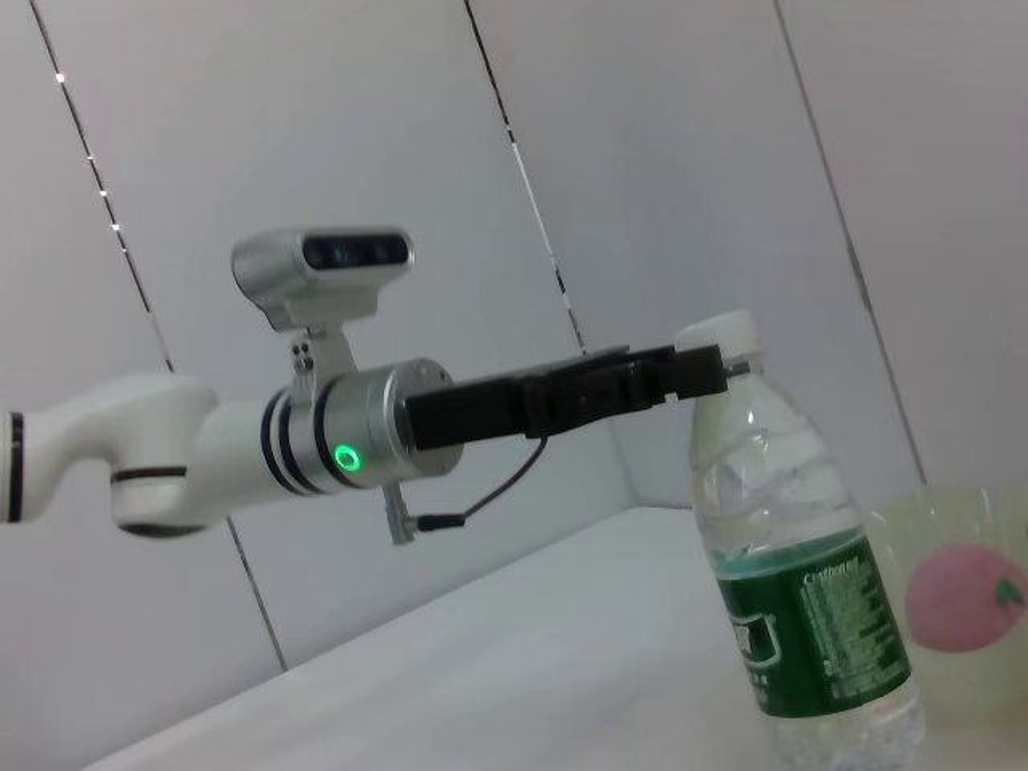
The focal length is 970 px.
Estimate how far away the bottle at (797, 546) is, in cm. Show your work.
Actual span ≈ 5.9 cm
Edge pixels: (715, 572), (862, 527)
Apparent span = √((862 - 715)² + (572 - 527)²) = 154 px
Distance = focal length · actual span / apparent span = 970 · 5.9 / 154 = 37.2 cm
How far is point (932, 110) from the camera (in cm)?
60.6
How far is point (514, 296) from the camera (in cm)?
102.8
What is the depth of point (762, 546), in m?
0.37
